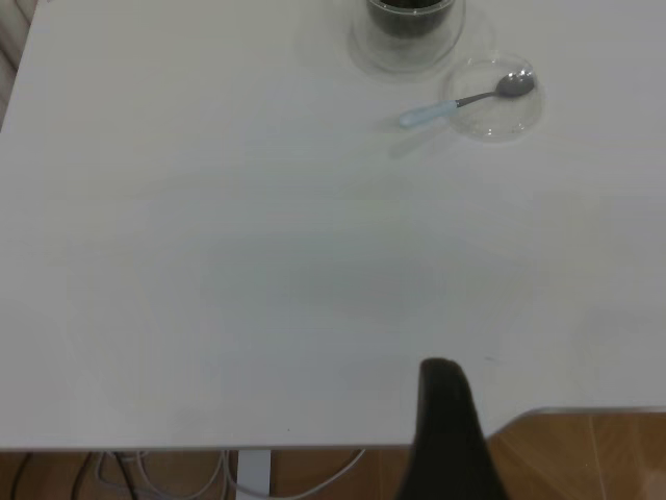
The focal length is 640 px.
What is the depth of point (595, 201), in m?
0.528
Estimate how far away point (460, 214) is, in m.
0.529
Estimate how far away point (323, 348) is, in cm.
48.6
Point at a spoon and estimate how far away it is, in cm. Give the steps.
Location: (514, 85)
Opposite edges: (399, 120), (533, 79)
Size in the image = sqrt((533 - 399)^2 + (120 - 79)^2) = 140 px
True size: about 12.8 cm
Distance from the camera = focal length * true size / size in the image = 640 * 12.8 / 140 = 58.5 cm
